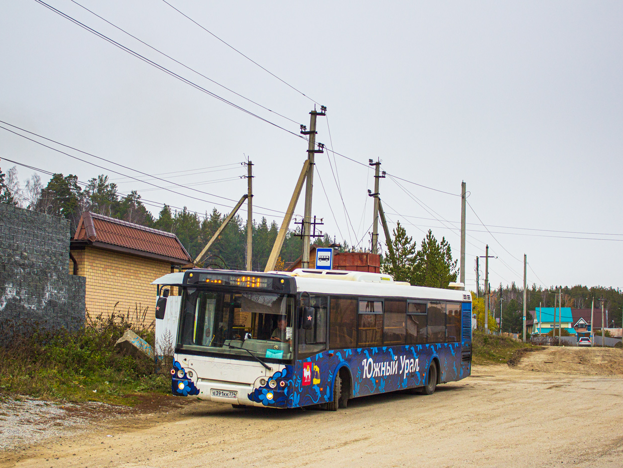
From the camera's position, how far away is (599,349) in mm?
42988

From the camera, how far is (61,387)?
1249 centimetres

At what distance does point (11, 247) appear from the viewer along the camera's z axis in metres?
13.8

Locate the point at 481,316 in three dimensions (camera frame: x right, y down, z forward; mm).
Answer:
(19172, 9272, 74255)

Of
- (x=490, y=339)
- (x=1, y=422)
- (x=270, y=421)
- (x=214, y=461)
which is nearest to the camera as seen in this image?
(x=214, y=461)

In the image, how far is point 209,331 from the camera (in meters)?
12.0

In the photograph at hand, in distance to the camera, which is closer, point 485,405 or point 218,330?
point 218,330

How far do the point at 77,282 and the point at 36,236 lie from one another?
1734mm

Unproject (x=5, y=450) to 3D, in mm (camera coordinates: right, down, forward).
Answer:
(-3749, 2650, 7926)

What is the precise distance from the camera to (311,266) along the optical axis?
42947 millimetres

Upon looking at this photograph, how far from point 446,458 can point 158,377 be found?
850cm

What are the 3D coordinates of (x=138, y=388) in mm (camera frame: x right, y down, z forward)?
(-3804, 3389, 14263)

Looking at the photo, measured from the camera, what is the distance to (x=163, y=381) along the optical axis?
14.9 meters

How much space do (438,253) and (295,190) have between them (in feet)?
46.1

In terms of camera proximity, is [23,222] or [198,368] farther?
[23,222]

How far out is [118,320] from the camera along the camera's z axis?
17669 mm

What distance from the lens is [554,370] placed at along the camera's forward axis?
3007 cm

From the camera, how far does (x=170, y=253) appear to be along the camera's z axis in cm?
2017

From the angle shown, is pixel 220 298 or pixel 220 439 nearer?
pixel 220 439

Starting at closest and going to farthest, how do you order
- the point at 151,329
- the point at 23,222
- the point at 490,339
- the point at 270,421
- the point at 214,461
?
the point at 214,461, the point at 270,421, the point at 23,222, the point at 151,329, the point at 490,339

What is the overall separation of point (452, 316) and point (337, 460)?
10955 mm

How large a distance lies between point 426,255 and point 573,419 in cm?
2422

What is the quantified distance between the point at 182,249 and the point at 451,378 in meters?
9.28
